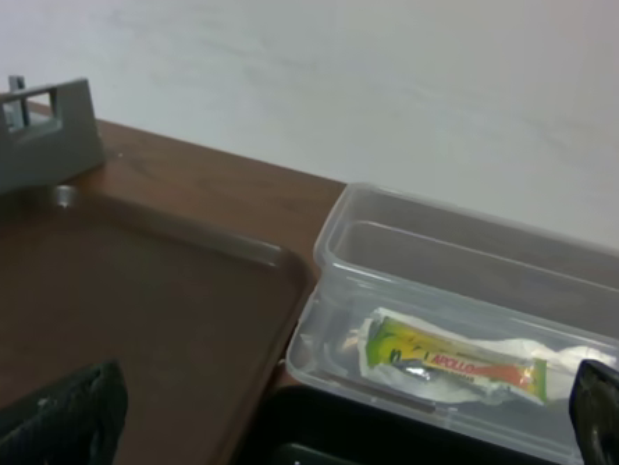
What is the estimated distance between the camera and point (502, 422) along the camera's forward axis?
289 mm

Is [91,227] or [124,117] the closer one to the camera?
[91,227]

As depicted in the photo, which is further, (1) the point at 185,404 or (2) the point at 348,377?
(2) the point at 348,377

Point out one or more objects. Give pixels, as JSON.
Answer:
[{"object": "clear bin", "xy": [513, 263]}]

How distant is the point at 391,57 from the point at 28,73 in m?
0.528

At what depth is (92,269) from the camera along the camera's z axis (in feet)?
1.258

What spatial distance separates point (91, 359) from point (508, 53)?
1.674 feet

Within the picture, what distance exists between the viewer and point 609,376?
0.077 meters

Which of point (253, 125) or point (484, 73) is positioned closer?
point (484, 73)

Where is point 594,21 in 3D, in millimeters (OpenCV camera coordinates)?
(310, -229, 465)

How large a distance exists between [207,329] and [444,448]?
0.606 ft

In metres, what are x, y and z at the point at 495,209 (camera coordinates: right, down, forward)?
(0.249, -0.031, 0.585)

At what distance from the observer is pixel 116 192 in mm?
505

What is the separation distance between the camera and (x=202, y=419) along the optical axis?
27.8 cm

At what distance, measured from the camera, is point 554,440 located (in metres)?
0.282

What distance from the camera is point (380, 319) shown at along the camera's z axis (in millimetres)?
286

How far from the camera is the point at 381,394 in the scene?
297mm

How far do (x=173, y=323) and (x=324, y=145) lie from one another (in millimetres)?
345
